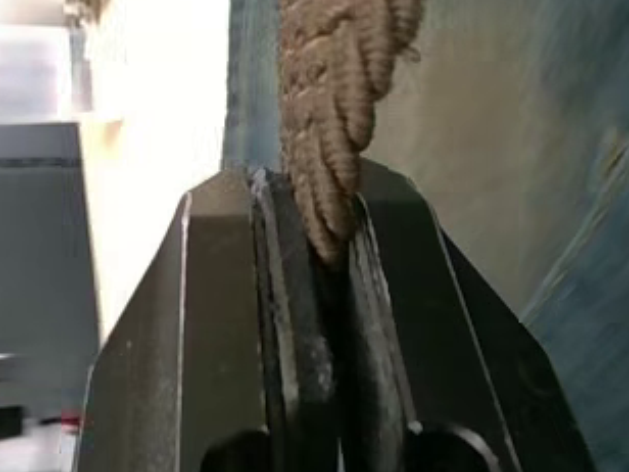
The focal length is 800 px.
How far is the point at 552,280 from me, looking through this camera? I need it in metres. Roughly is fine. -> I'd say 0.17 metres.
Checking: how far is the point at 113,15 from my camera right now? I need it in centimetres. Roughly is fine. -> I'd estimate 64 centimetres.
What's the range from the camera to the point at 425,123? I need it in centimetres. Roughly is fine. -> I'd estimate 21 centimetres.
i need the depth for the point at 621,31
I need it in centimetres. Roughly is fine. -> It's roughly 15 centimetres from the lens.
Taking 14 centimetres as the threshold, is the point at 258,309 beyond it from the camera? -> no
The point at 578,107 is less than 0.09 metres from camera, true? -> no
